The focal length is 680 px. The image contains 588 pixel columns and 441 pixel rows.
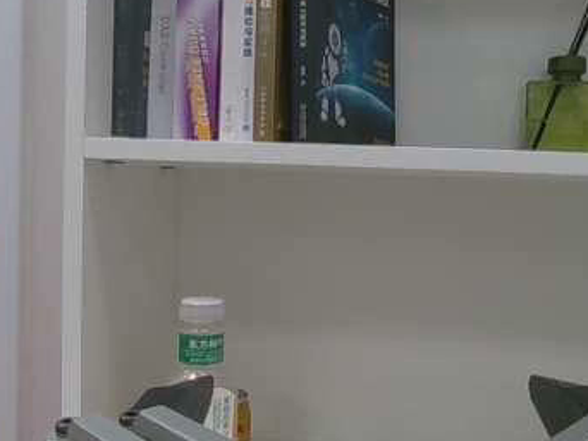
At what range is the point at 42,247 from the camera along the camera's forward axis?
2.899 ft

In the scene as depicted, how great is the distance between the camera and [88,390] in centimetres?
62.1

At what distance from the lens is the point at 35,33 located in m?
0.873

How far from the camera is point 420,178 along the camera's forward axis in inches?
30.63

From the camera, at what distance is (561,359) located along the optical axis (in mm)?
758

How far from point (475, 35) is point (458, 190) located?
178 millimetres

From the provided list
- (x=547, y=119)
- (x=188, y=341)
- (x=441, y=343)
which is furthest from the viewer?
(x=441, y=343)

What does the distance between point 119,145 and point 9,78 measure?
37.0 cm

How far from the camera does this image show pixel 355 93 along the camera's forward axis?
68.5 centimetres

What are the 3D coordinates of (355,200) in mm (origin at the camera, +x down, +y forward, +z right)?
(-23, 796, 72)

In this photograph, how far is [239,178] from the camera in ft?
2.159

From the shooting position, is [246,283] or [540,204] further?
[246,283]

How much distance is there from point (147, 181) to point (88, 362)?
0.208 m

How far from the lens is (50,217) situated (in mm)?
880

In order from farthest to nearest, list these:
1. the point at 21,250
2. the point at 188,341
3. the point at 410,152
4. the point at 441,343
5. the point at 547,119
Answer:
the point at 21,250 → the point at 441,343 → the point at 547,119 → the point at 188,341 → the point at 410,152

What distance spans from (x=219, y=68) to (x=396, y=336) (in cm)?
37.0

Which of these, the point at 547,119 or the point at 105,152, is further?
the point at 547,119

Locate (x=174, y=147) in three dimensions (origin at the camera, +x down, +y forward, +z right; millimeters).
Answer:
(-61, 579, -100)

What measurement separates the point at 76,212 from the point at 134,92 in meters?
0.135

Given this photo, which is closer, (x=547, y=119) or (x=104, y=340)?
(x=104, y=340)

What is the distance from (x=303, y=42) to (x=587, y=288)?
1.399 ft

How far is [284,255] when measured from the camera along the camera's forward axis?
814 mm

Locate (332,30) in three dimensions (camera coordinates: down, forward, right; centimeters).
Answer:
(-18.1, 64.7, 3.7)
